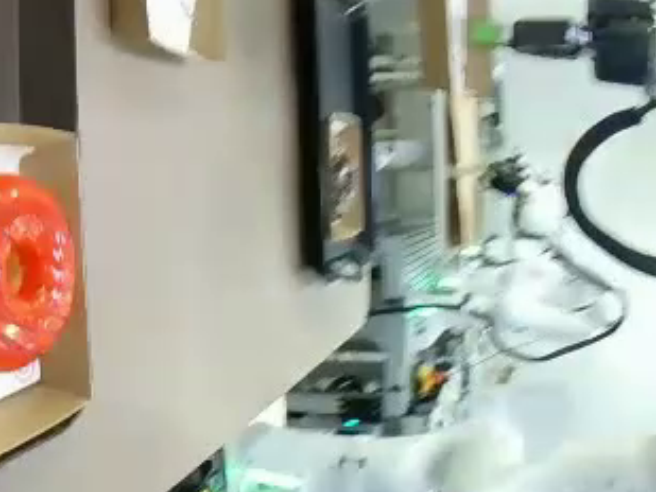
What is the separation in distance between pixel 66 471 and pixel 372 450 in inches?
27.41

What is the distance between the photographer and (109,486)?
46.9cm

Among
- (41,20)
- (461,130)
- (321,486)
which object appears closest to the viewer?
(41,20)

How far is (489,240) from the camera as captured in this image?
9.428 feet

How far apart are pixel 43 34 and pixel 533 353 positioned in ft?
8.277

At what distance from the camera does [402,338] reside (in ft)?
8.357

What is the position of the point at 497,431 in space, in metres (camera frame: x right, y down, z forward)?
(0.244, 0.261, 1.054)

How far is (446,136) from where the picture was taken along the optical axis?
2559 millimetres

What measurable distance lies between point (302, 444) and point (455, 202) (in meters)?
1.592

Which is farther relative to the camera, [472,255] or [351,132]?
[472,255]

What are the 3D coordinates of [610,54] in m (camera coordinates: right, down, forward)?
(0.282, -0.190, 0.715)

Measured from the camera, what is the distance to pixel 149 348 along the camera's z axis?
52.8 centimetres

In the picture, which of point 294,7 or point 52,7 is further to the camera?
point 294,7

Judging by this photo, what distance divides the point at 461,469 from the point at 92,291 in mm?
706

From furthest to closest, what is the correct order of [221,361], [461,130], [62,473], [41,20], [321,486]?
[461,130], [321,486], [221,361], [62,473], [41,20]

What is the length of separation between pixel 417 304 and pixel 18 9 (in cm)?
231.0

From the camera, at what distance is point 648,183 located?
4324 mm

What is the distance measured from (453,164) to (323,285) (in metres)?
1.675

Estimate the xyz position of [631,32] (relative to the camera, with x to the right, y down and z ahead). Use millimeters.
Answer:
(301, -210, 701)

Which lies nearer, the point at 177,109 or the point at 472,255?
the point at 177,109

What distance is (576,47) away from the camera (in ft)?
2.318

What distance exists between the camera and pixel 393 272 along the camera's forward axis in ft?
8.395

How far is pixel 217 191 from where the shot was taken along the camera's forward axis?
645 mm
